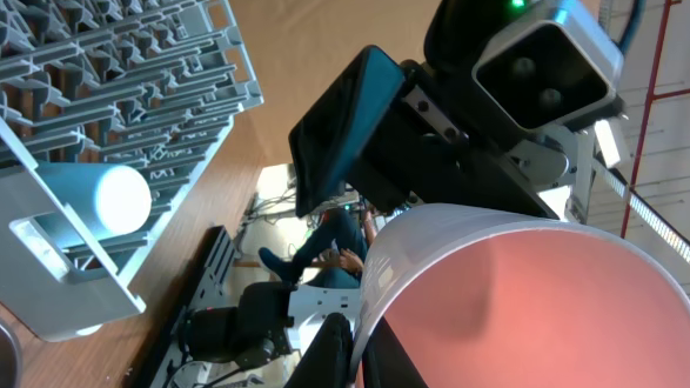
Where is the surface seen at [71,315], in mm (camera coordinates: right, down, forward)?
(-226, 101, 315)

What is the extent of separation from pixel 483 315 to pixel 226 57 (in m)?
0.668

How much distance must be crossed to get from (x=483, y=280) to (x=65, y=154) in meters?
0.416

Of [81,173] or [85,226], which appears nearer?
[85,226]

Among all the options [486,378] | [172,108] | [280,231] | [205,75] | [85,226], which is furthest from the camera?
[280,231]

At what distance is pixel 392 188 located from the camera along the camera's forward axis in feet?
0.674

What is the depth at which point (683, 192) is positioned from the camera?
11.244ft

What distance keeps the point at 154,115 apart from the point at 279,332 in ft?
1.068

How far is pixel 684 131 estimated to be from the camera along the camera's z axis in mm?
3195

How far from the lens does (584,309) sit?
11.0 cm

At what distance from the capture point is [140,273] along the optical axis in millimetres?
464

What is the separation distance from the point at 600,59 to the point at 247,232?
263.4 cm

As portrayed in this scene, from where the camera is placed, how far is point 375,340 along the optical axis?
0.248ft

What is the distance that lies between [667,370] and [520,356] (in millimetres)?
40

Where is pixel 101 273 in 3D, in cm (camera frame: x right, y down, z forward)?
(-18.9, 6.2, 29.6)

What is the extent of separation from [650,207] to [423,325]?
4099mm

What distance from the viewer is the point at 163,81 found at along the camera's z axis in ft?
1.836

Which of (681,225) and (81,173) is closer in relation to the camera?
(81,173)

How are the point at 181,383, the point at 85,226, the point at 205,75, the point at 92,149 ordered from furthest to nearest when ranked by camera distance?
the point at 205,75
the point at 181,383
the point at 92,149
the point at 85,226

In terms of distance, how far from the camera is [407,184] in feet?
0.677

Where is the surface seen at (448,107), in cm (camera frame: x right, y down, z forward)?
(5.1, -4.3, 18.8)

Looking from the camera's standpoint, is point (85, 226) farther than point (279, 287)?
No

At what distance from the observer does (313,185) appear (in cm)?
14.2
